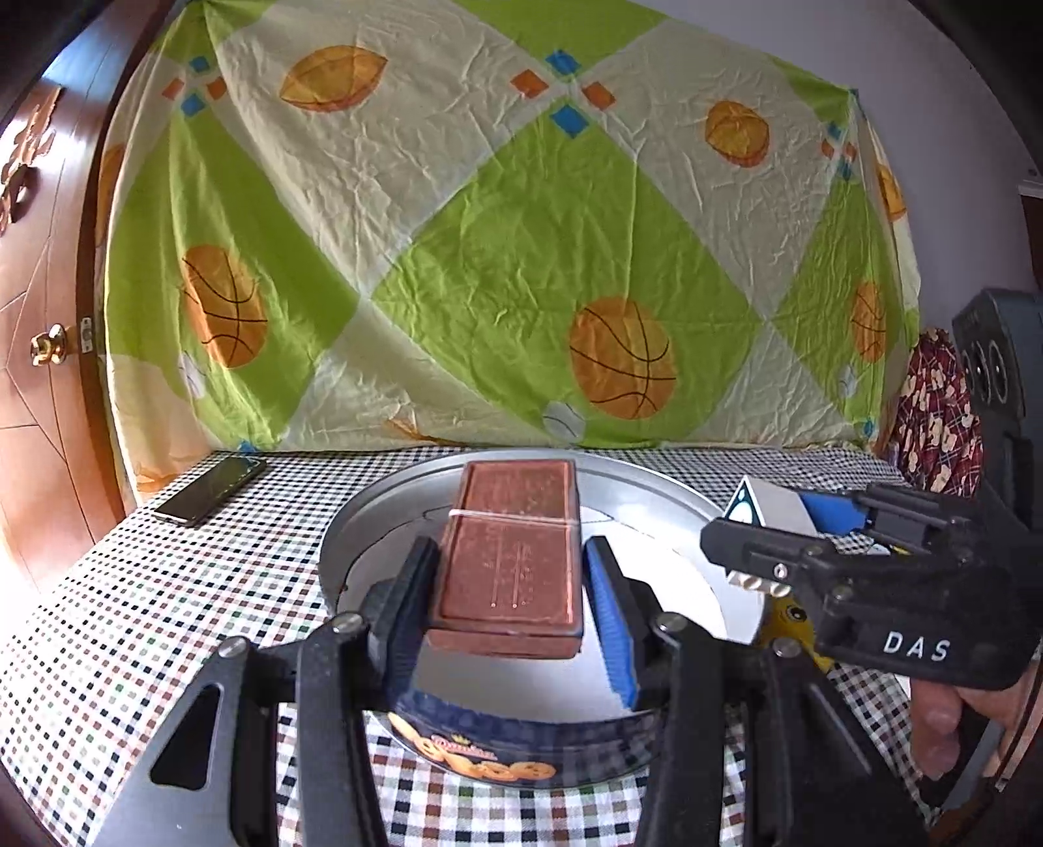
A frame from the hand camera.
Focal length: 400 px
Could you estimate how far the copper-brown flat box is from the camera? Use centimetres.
Roughly 11.6 cm
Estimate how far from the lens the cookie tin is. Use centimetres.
Roughly 12.6 cm
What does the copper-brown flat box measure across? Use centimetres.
Roughly 4.1 cm
